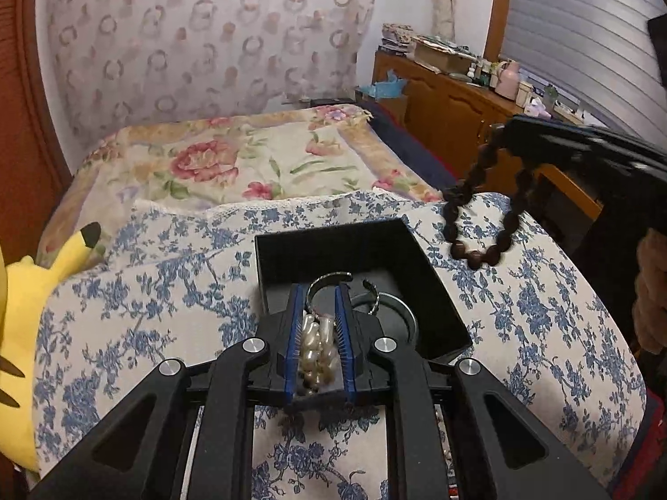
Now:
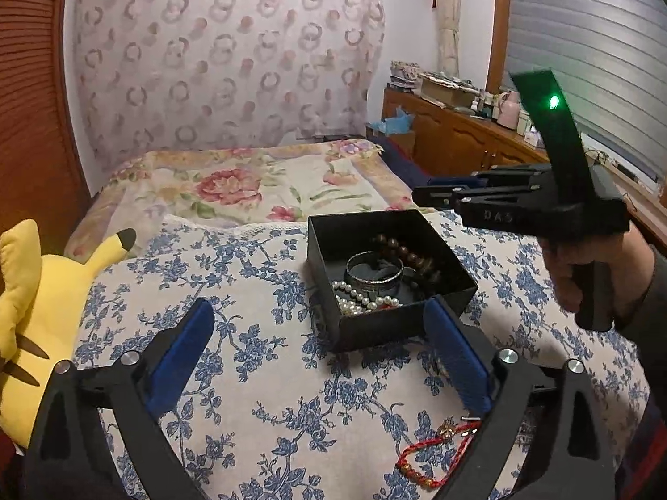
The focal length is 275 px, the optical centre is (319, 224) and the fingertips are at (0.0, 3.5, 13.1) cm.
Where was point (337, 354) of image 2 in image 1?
[290, 413]
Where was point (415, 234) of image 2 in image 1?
[399, 246]
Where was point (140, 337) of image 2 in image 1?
[86, 377]
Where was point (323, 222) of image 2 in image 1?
[270, 243]
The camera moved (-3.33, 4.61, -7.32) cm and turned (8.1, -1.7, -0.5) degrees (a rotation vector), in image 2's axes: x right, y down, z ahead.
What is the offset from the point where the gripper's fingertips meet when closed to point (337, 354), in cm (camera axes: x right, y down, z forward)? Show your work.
In image 1: (290, 413)
Lens distortion: too large to triangulate
Estimated depth: about 21.7 cm
Right of the camera: about 1.6 cm
Down from the camera: about 11.1 cm
Offset = (right, down, depth) - fingertips = (1.6, 11.1, 21.7) - (0.0, 3.5, 13.1) = (1.6, 7.6, 8.6) cm
Is that point where the fingertips would close? no
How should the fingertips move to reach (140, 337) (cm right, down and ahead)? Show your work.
In image 1: (86, 377)
Lens distortion: too large to triangulate
Estimated depth: about 20.5 cm
Right of the camera: about -17.0 cm
Down from the camera: about 10.7 cm
Offset = (right, down, depth) - fingertips = (-17.0, 10.7, 20.5) - (0.0, 3.5, 13.1) = (-17.0, 7.2, 7.4) cm
Is that point where the fingertips would close? no
